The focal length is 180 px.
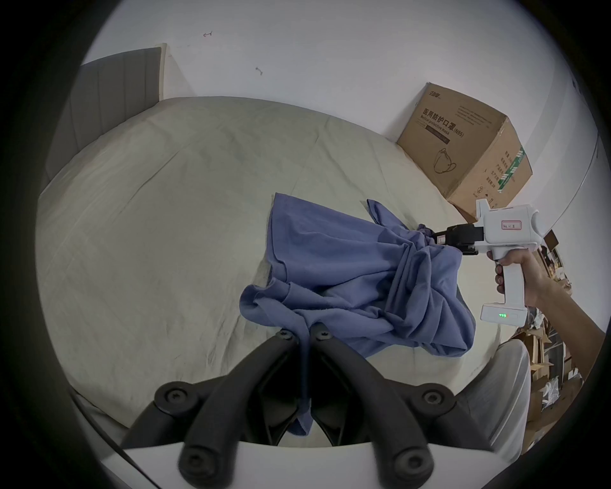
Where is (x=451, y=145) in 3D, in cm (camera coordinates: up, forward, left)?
(45.7, 56.9, -66.9)

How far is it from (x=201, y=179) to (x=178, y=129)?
0.30 metres

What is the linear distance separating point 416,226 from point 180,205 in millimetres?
463

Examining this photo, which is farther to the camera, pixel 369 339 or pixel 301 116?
pixel 301 116

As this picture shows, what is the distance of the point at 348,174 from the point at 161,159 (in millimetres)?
425

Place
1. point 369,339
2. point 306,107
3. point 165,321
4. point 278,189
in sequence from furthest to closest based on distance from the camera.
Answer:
point 306,107
point 278,189
point 369,339
point 165,321

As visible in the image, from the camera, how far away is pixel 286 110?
2.188 ft

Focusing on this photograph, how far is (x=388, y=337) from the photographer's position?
0.570ft

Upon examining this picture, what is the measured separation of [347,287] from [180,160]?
377 millimetres

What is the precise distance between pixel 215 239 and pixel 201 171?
0.16 metres

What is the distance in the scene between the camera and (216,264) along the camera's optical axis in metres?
0.19

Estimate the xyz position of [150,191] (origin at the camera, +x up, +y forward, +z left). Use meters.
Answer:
(0.088, 0.215, 0.255)

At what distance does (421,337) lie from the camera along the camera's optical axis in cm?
16.6

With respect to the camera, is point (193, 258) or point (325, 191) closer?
point (193, 258)

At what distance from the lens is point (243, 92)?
2.329 ft

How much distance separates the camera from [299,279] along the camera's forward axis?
0.19 metres

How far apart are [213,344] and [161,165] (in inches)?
13.41

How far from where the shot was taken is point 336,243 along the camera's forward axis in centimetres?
23.5

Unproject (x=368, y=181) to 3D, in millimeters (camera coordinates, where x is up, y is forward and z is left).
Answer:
(158, 414, -156)

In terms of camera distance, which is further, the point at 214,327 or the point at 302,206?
the point at 302,206

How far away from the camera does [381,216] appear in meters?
0.32

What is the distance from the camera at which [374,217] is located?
12.75 inches

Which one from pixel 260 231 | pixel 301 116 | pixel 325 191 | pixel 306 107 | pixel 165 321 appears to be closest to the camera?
pixel 165 321
